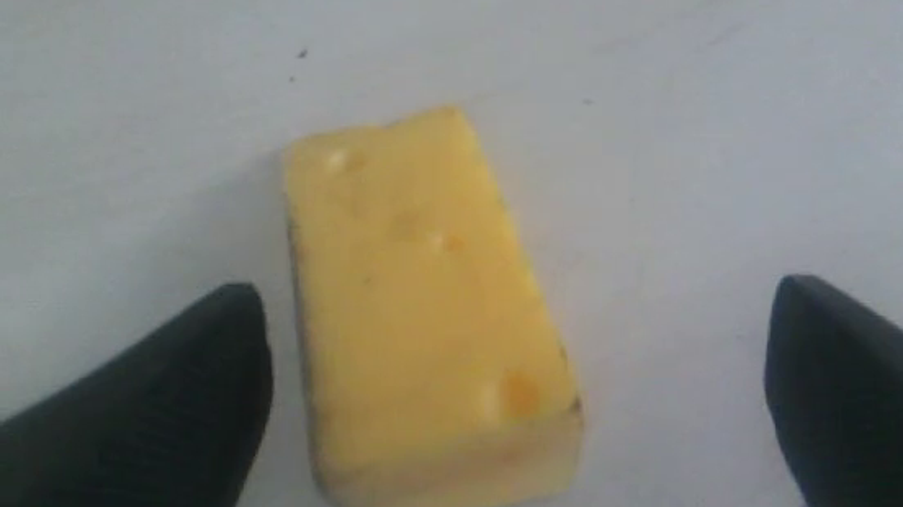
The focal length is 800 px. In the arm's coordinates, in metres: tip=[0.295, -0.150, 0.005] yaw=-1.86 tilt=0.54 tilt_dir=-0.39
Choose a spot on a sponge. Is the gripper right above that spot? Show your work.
Sponge: pixel (429, 319)
Where the gripper would land: (531, 399)
Error right in the image ≈ -0.014 m
Error up in the image ≈ 0.012 m
Image right, in the arm's axes = (cos(yaw), sin(yaw)) = (cos(-1.86), sin(-1.86)) = (-0.285, -0.958)
Image up, in the arm's axes = (-sin(yaw), cos(yaw)) = (0.958, -0.285)
Move = error right × image right + error up × image up = -0.014 × (-0.285, -0.958) + 0.012 × (0.958, -0.285) = (0.015, 0.010) m
New position = tip + move = (0.295, -0.150) + (0.015, 0.010) = (0.310, -0.140) m
Distance to move = √(0.015² + 0.010²) = 0.018 m
Lined up (within 0.02 m)? 0.018 < 0.02, so yes
